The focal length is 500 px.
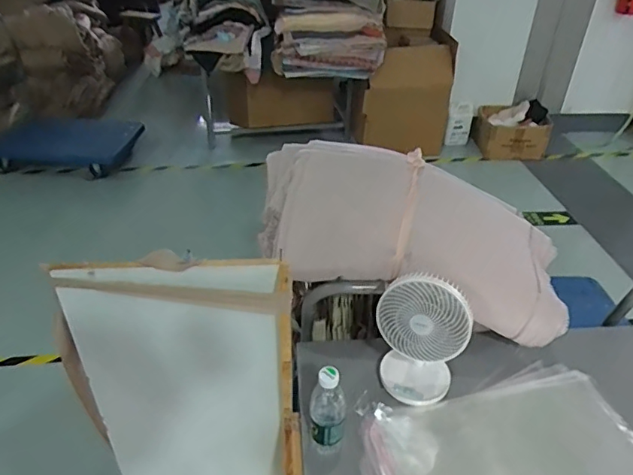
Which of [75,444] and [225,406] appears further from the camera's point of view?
[75,444]

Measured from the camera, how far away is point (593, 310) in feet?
5.93

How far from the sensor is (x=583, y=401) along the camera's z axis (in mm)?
979

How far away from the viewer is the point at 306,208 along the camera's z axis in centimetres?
103.3

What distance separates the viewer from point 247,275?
0.76 meters

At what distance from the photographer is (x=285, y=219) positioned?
1035 millimetres

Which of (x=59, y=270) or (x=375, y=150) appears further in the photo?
(x=375, y=150)

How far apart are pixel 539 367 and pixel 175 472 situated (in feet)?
2.60

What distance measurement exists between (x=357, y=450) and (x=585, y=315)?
4.154 ft

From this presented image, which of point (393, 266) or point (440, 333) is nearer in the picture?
point (440, 333)

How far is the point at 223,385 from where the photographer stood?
1.01 meters

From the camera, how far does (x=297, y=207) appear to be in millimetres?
1040

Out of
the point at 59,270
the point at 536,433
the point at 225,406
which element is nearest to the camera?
the point at 59,270

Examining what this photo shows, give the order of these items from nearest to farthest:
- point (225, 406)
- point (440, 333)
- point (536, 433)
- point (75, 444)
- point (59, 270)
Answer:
1. point (59, 270)
2. point (440, 333)
3. point (536, 433)
4. point (225, 406)
5. point (75, 444)

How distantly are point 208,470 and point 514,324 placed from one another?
0.71m

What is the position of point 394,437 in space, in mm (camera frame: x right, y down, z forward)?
(136, 350, 881)

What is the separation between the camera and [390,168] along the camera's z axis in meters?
1.05

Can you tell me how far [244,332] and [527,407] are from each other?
1.847ft

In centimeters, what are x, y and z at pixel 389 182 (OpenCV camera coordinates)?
(15.1, -11.4, 103.8)

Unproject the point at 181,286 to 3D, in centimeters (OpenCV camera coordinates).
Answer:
(-20.1, 7.3, 75.2)

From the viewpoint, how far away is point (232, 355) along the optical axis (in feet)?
3.21

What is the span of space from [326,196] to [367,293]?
219 mm

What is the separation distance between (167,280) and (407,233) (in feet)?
1.53
